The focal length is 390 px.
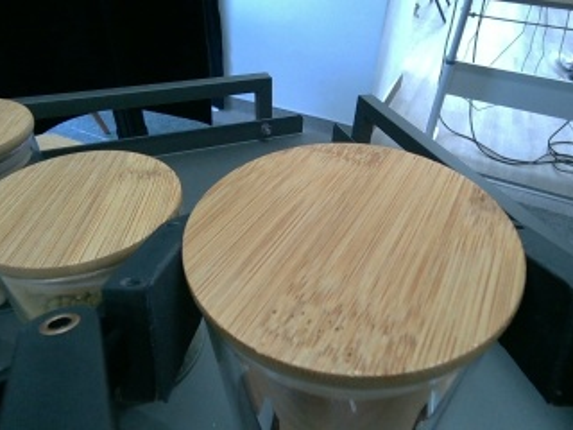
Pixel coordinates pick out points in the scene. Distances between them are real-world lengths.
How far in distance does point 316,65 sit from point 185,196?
1.507 m

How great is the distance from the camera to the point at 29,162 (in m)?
0.183

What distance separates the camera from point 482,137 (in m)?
1.827

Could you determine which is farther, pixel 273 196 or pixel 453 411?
pixel 453 411

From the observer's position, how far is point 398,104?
205.1 centimetres

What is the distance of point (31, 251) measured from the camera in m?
0.116

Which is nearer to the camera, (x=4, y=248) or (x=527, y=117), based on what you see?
(x=4, y=248)

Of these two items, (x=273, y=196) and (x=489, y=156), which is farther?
(x=489, y=156)

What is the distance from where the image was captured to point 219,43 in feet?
5.411

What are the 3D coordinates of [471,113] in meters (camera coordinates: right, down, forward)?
(0.963, -0.525, 1.970)

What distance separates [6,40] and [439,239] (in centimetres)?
141.1

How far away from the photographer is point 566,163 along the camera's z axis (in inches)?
66.35

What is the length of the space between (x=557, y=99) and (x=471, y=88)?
0.316m

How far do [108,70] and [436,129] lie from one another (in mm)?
1379

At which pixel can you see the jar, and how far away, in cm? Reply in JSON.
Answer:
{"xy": [355, 269], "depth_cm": 5.9}

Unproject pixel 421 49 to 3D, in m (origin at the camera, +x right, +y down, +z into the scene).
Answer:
(0.972, -1.190, 2.740)

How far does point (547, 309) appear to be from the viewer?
68 mm

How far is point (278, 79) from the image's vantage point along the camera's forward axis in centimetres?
175.6
